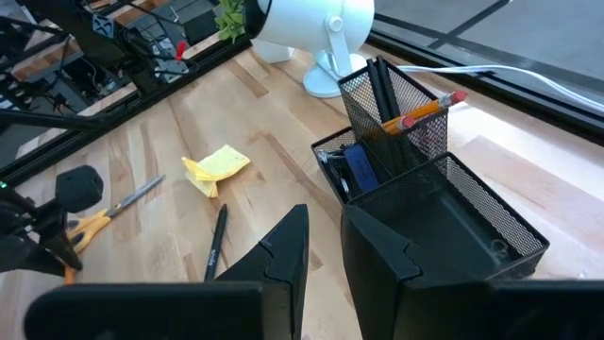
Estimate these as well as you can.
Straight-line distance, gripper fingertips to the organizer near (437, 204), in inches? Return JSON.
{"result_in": 9}
